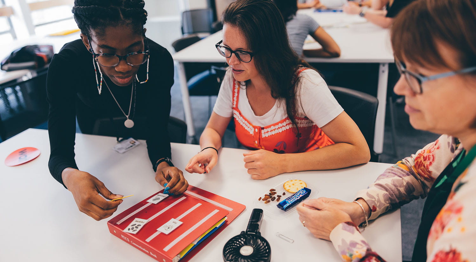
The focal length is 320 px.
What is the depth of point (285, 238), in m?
0.831
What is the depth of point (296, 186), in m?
1.027
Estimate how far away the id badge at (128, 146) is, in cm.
139.6
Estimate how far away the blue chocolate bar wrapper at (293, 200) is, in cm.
94.7
